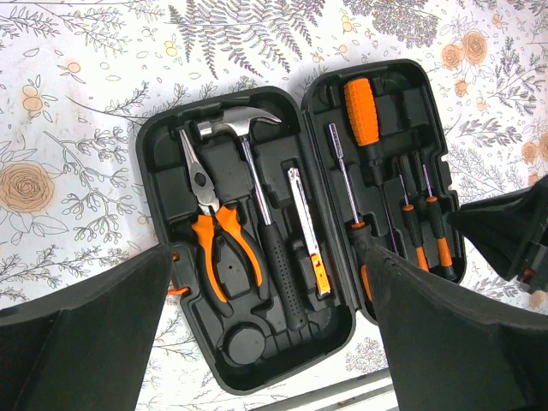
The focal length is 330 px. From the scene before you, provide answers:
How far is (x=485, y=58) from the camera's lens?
407mm

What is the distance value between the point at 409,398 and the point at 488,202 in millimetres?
252

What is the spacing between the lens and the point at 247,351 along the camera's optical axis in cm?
30.1

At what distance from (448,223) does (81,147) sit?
366 millimetres

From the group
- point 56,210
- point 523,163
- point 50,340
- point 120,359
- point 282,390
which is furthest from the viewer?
point 523,163

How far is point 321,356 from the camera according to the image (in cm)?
31.1

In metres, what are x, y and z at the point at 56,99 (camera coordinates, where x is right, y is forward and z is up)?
(-0.174, 0.259, 0.087)

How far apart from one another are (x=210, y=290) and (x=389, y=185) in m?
0.20

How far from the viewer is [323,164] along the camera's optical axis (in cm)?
30.3

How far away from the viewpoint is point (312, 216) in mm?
309

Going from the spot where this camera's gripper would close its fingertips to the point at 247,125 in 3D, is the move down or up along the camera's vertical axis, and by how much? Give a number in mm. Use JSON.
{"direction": "up", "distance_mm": 91}

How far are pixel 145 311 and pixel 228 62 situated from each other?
9.87 inches

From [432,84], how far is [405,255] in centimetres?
20.1

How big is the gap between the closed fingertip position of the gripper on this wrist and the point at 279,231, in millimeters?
162

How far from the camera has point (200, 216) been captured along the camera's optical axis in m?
0.28

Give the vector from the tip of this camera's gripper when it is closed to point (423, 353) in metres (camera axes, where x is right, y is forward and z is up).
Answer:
(0.046, -0.055, -0.022)

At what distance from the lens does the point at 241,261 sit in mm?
292

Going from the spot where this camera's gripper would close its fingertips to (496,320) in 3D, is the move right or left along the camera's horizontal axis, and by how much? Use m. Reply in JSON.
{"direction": "right", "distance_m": 0.048}

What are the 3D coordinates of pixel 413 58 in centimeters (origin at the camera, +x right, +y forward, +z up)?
(15.4, 37.0, 17.0)

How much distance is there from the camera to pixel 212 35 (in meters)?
0.30

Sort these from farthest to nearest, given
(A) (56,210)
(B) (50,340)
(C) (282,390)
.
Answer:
(C) (282,390) > (A) (56,210) > (B) (50,340)

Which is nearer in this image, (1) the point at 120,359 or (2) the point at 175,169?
(1) the point at 120,359

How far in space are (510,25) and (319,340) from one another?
1.489ft

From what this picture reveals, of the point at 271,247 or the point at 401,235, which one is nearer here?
the point at 271,247

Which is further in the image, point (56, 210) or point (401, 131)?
point (401, 131)

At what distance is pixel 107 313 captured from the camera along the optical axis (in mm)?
91

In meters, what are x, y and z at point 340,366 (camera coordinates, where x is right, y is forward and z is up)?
(0.069, 0.358, -0.170)
